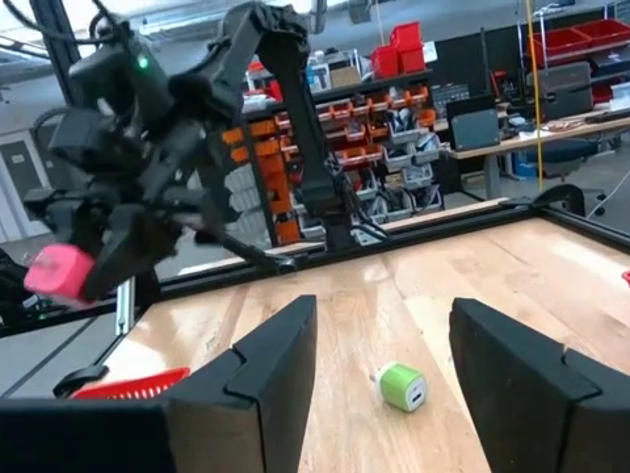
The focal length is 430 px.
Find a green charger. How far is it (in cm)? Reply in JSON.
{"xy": [398, 380], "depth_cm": 36.0}
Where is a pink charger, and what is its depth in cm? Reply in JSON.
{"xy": [63, 264], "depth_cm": 30.9}
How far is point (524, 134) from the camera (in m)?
2.330
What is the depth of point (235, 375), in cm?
6.5
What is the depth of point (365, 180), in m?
2.462
